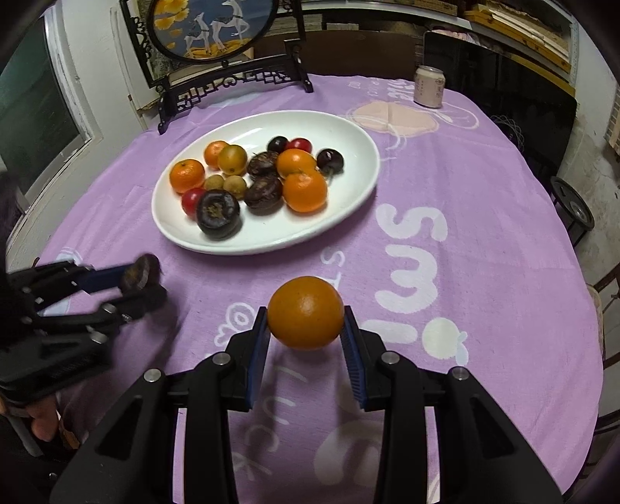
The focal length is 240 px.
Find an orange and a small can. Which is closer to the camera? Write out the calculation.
Orange: at (306, 308), depth ≈ 10.1 cm
Small can: at (429, 79), depth ≈ 33.6 cm
Comparison: 10.1 < 33.6
Answer: orange
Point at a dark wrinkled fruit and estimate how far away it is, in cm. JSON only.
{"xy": [263, 193], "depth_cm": 20.9}
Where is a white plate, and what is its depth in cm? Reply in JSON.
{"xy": [283, 228], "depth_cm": 21.0}
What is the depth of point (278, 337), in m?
0.107
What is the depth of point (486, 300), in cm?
15.2
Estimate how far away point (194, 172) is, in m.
0.240
